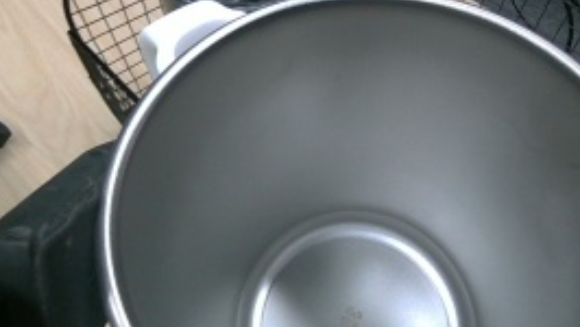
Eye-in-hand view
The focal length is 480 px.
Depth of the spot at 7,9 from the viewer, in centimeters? 44.8 centimeters
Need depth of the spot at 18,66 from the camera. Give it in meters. 0.411 meters
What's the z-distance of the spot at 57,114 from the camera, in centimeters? 38.5 centimeters
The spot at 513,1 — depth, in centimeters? 138.0 centimeters
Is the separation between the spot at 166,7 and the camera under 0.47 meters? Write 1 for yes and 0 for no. 1
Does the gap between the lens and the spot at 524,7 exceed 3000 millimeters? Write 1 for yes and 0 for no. 0
